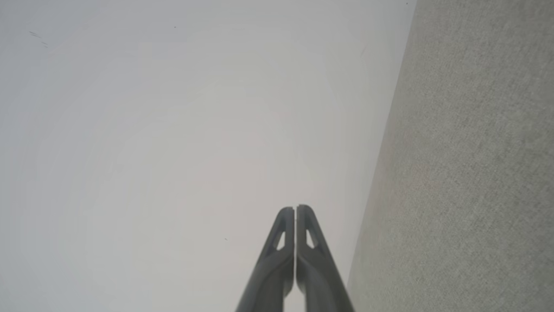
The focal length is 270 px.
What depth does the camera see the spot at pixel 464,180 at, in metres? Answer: It's 0.191 m away.
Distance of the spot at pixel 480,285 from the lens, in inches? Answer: It's 6.7 in away.
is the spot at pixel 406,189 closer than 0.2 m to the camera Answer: no
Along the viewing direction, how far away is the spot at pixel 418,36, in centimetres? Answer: 30.1 cm from the camera.
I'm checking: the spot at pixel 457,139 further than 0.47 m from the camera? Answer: no
